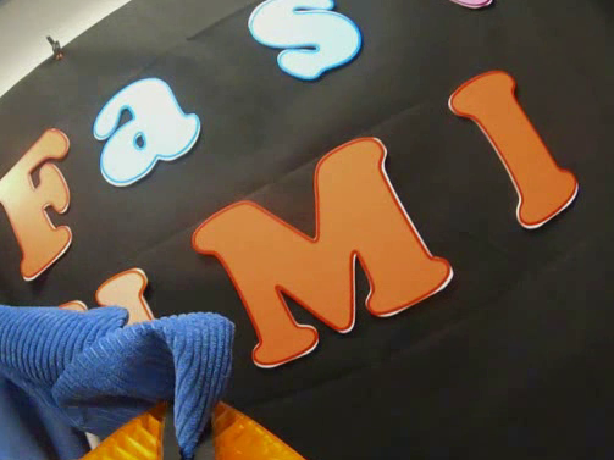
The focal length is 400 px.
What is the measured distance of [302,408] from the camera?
2.176 ft

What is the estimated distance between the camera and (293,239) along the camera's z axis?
0.679m

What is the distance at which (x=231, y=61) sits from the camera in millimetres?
717

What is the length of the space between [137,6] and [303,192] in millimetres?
694

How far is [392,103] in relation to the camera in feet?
2.251

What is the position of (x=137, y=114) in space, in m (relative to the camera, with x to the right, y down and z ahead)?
(-0.338, -0.279, 0.722)

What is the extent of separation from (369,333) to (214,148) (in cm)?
47.3

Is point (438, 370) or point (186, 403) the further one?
point (438, 370)

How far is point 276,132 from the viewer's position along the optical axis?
0.696m

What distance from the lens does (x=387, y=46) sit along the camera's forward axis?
69.5cm

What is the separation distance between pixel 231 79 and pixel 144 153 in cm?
24.3

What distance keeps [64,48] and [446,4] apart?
957 mm

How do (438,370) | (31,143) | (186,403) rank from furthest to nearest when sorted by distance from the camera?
(31,143)
(438,370)
(186,403)

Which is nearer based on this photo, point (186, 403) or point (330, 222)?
point (186, 403)

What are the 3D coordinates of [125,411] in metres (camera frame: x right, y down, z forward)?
(-0.071, 0.089, 0.136)

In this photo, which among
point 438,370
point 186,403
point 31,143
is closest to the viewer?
point 186,403

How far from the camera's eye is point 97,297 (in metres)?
0.682

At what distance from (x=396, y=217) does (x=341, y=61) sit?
0.343m

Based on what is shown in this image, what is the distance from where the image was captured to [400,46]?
69.3cm

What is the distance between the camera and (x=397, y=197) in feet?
2.219

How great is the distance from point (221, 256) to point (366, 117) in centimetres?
38.9

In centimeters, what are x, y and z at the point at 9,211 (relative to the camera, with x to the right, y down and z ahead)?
(-69.5, -5.2, 72.8)

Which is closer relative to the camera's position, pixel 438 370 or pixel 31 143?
pixel 438 370
